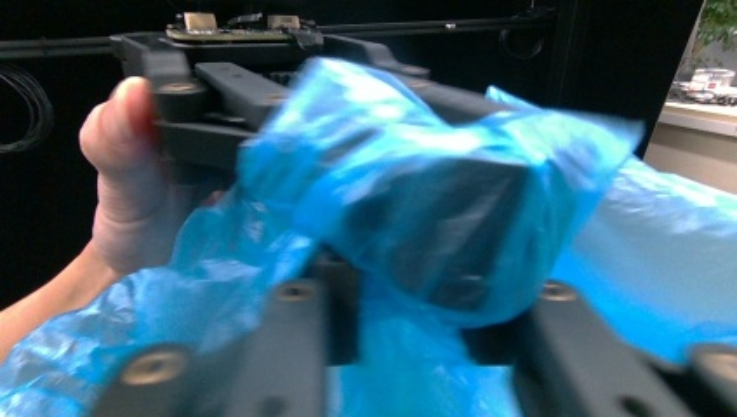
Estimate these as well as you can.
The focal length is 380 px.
**Question:** Depth reading at point (586, 58)?
**Answer:** 1.40 m

**Question:** Which is farther away in this picture, point (610, 40) or point (73, 26)?
**Answer:** point (610, 40)

**Question:** Give me the range from the camera to point (725, 129).
**Answer:** 1.33 m

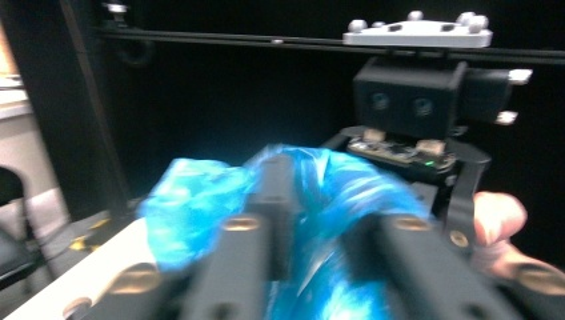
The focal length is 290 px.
**Question:** Depth reading at point (97, 187)?
**Answer:** 1.57 m

**Question:** Which is farther away in this picture, point (295, 47) or point (447, 67)?
**Answer:** point (295, 47)

**Question:** Give me the range from the camera to point (455, 75).
**Answer:** 0.11 m

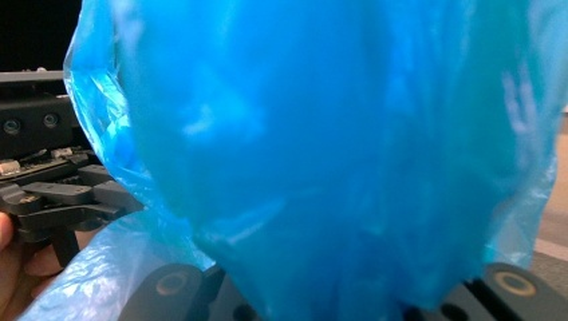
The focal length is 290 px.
**Question:** Depth reading at point (39, 98)?
**Answer:** 0.18 m

**Question:** Give me the range from the camera to point (58, 187).
**Answer:** 0.15 m

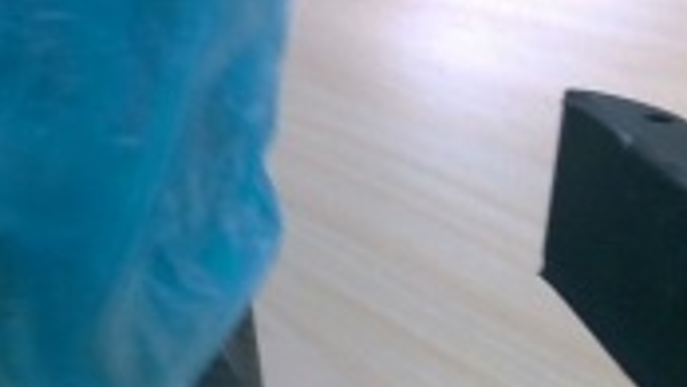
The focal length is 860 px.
**Question:** Depth reading at point (633, 262)?
**Answer:** 0.09 m

**Question:** Give me the range from the camera to point (353, 250).
**Answer:** 0.37 m

